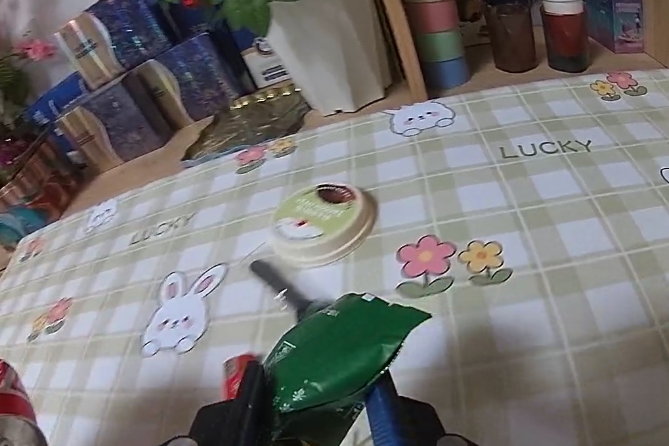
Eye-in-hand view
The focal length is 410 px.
the round lid @ (321, 222)/the green wrapper @ (341, 357) closer to camera	the green wrapper
farthest of the black fork @ (278, 288) and the tabletop @ (609, 279)	the black fork
the round lid @ (321, 222) breadth	83 mm
